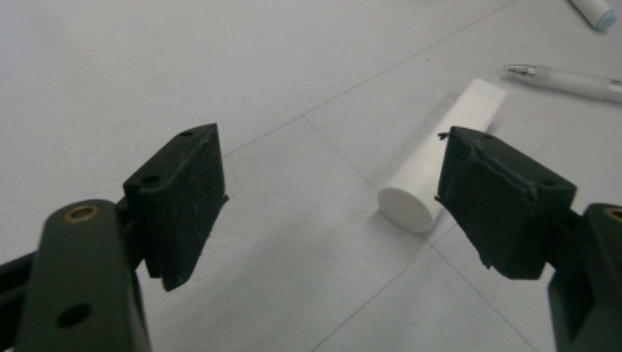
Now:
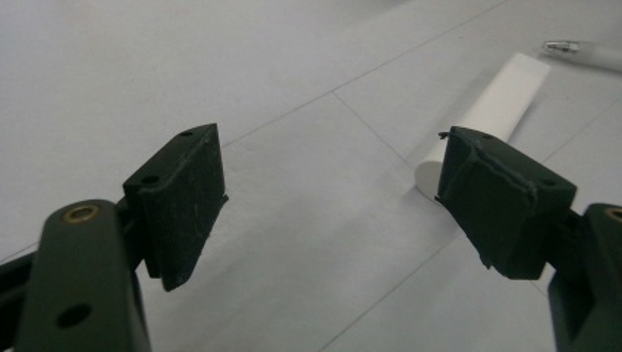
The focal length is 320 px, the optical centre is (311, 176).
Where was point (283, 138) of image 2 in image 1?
[254, 163]
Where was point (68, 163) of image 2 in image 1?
[38, 192]
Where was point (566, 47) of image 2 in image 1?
[525, 71]
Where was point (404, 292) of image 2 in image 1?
[367, 315]
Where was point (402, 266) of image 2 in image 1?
[366, 289]
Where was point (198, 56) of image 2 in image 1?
[172, 81]
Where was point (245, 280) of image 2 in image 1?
[213, 307]
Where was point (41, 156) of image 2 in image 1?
[11, 185]
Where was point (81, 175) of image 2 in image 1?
[51, 204]
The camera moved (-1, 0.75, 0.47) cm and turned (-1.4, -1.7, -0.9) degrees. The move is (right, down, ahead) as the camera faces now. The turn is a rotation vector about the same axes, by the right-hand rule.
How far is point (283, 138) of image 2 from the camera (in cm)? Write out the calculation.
In image 1: (254, 163)
Lens distortion: small
With the camera's turn undone = (254, 163) rotated by (1.4, 1.7, 0.9) degrees = (264, 154)
Parallax in x = 264 - 283 = -19 px
Pixels from centre = 264 - 311 = -47 px
Depth = (focal length * move right - pixels from centre * move ahead) / parallax = (320 * (-1) - (-47) * 0.47) / (-19) = (-320 - (-22.09)) / (-19) = -297.91 / (-19) = 15.7 cm
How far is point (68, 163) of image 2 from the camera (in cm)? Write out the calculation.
In image 1: (38, 192)
Lens distortion: small
With the camera's turn undone = (38, 192) rotated by (1.4, 1.7, 0.9) degrees = (54, 180)
Parallax in y = 180 - 163 = 17 px
Pixels from centre = 180 - 176 = 4 px
Depth = (focal length * move down - pixels from centre * move ahead) / parallax = (320 * 0.75 - 4 * 0.47) / 17 = (240 - 1.88) / 17 = 238.12 / 17 = 14.0 cm
